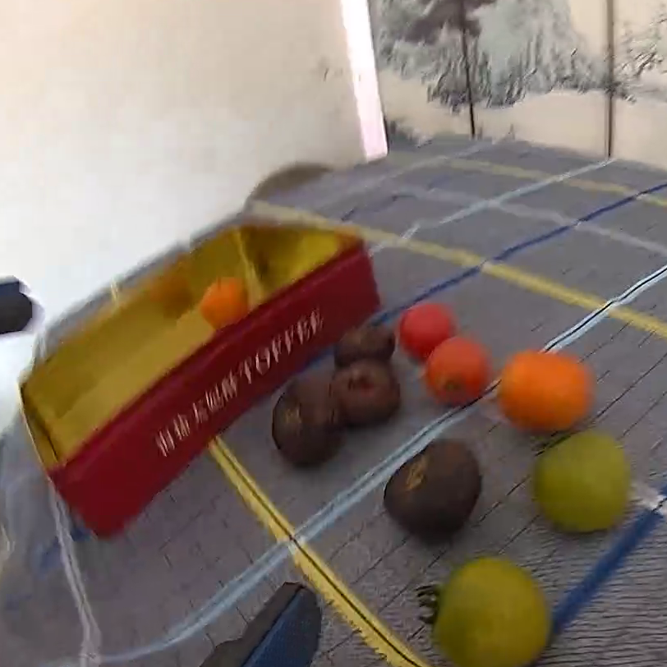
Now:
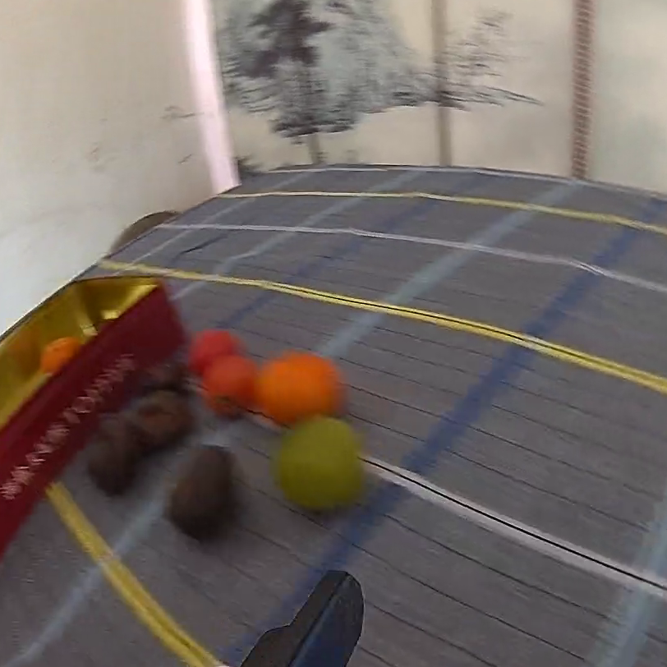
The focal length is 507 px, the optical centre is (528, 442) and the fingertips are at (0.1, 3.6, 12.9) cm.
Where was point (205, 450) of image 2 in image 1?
[444, 443]
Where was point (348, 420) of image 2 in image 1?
[605, 434]
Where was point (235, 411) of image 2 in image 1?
[463, 399]
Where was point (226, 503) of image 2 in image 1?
[471, 509]
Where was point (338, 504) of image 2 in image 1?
[599, 526]
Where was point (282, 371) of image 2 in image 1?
[530, 368]
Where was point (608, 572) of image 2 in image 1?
out of view
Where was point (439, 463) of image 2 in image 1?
out of view
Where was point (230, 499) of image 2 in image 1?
[474, 504]
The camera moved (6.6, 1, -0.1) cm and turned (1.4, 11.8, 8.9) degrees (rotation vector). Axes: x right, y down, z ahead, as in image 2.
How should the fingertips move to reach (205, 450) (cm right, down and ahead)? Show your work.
In image 1: (444, 443)
Lens distortion: too large to triangulate
Depth by eye ≈ 17.9 cm
Right of the camera ≈ -13.4 cm
Down from the camera ≈ 0.3 cm
Offset = (right, down, depth) - fingertips = (-13.4, 0.3, 17.9) - (0.1, 3.6, 12.9) = (-13.5, -3.3, 5.0) cm
Between the fingers? no
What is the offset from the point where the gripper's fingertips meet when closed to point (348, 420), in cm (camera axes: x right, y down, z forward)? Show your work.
In image 1: (605, 434)
Lens distortion: small
Without the rotation = (605, 434) rotated by (-1.4, -11.8, -8.9) degrees = (499, 443)
Parallax in x = 499 - 348 = 151 px
Pixels from centre = 499 - 528 = -29 px
Depth = (focal length · move right - pixels from centre · move ahead) / parallax = (507 · 6.6 - (-29) · (-0.1)) / 151 = (3346.2 - 2.9) / 151 = 3343.3 / 151 = 22.1 cm
Right of the camera ≈ -8.3 cm
Down from the camera ≈ -1.0 cm
Offset = (right, down, depth) - fingertips = (-8.3, -1.0, 22.1) - (0.1, 3.6, 12.9) = (-8.4, -4.6, 9.2) cm
Between the fingers? no
